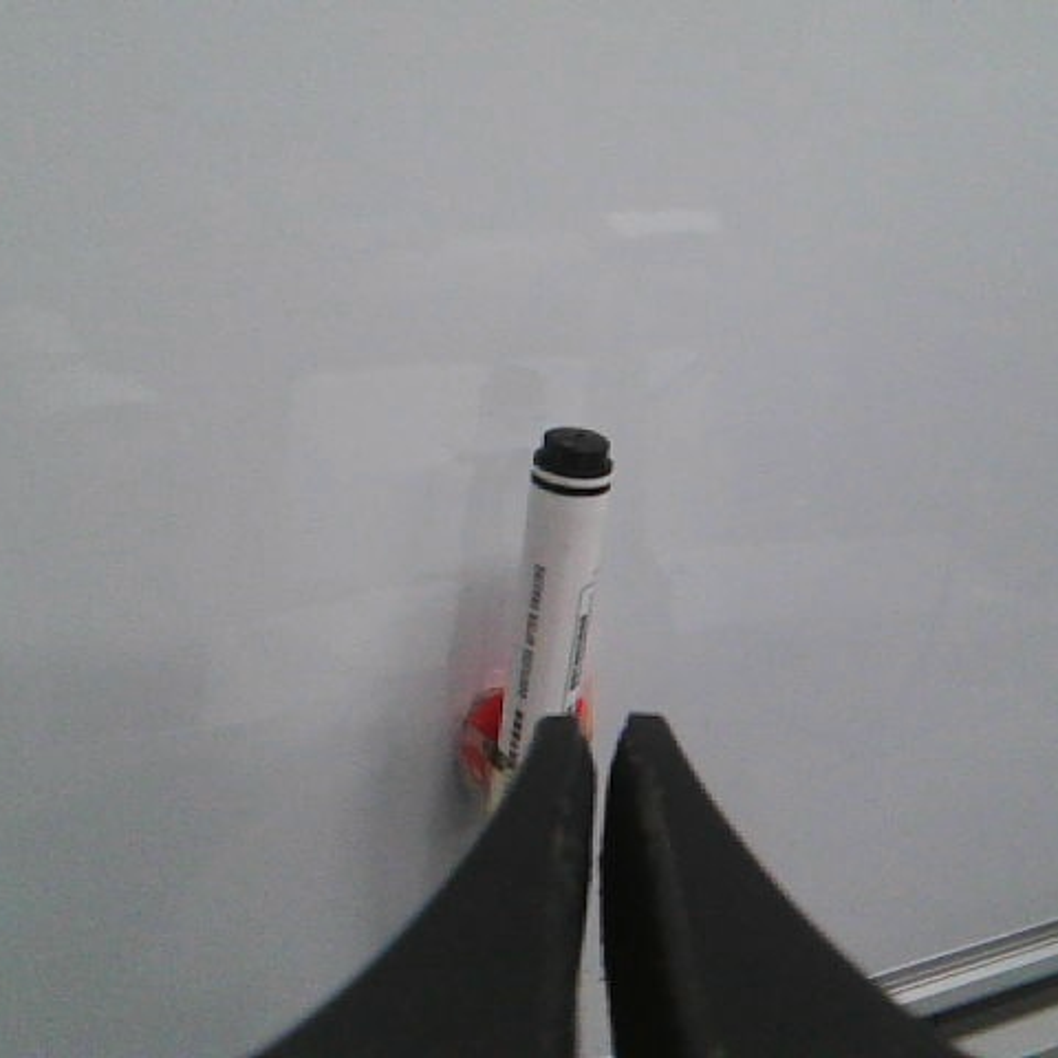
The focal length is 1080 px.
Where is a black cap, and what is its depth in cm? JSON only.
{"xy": [571, 450], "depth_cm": 19.5}
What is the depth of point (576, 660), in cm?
21.3
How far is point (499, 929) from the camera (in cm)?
7.4
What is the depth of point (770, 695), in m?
0.275
